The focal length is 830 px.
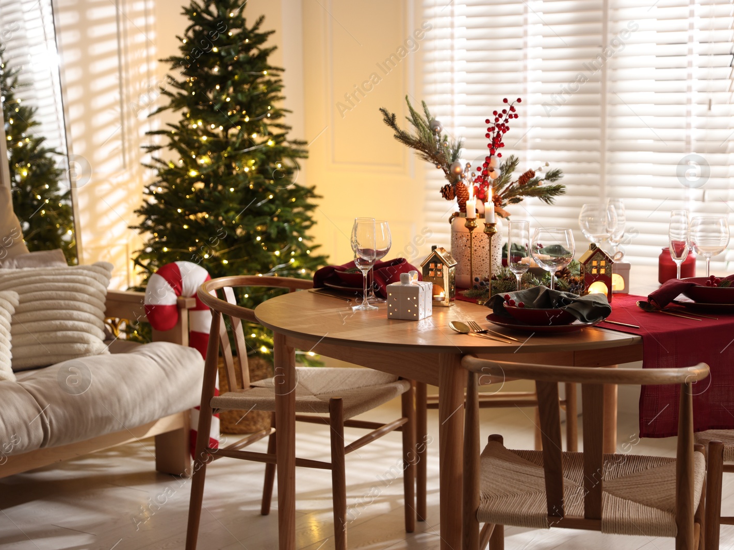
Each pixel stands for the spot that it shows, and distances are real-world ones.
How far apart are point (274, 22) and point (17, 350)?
2.20m

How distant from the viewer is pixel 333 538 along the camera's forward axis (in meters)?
2.51

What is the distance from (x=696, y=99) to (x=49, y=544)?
290 centimetres

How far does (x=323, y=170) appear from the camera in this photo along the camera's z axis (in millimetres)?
4396

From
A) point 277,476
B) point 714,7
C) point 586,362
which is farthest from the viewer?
point 714,7

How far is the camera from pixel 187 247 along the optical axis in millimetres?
3424

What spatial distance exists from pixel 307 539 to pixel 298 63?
2.66m

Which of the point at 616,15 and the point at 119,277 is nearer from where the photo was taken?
the point at 616,15

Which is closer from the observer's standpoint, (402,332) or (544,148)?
(402,332)

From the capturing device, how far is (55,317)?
2918mm

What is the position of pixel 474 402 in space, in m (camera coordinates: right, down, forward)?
(0.20, 0.23, 1.51)

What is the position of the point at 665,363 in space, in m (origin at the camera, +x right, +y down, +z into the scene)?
(0.61, 0.18, 1.69)

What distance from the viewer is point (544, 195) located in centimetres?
224

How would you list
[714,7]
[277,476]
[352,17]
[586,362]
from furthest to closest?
[352,17] > [714,7] > [277,476] > [586,362]

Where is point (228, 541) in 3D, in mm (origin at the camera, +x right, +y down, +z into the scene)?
(-419, 809, 2521)

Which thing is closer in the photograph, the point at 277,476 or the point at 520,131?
the point at 277,476

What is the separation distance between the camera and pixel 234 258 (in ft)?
11.4

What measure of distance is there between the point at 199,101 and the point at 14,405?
1.51 meters

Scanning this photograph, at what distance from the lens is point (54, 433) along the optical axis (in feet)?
8.39

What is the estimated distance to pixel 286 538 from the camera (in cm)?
217

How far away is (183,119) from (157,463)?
140cm

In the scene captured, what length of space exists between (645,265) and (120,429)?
2074 mm

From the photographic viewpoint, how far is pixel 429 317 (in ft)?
6.54
